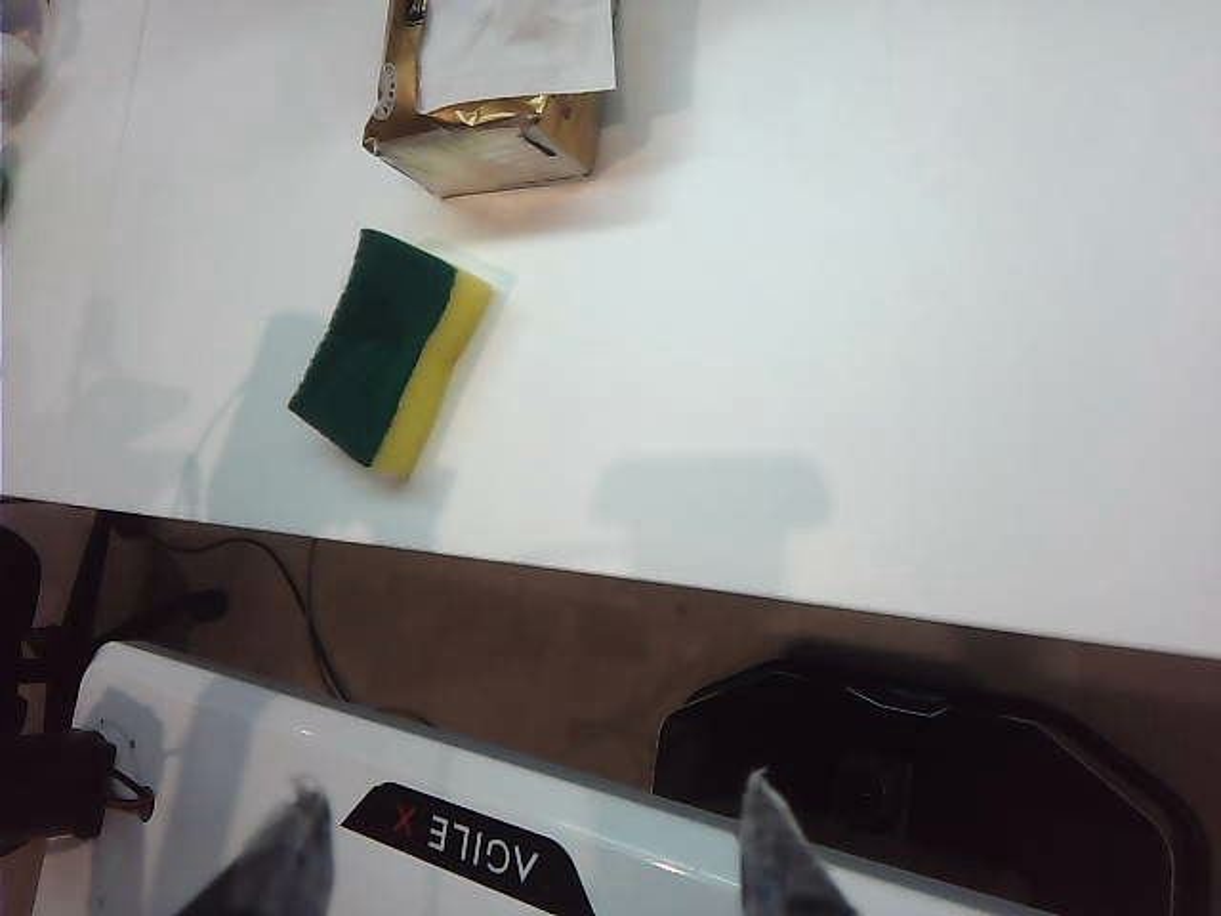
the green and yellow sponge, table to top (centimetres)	3.1
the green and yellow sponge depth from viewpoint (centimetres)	41.2
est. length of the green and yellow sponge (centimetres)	10.1
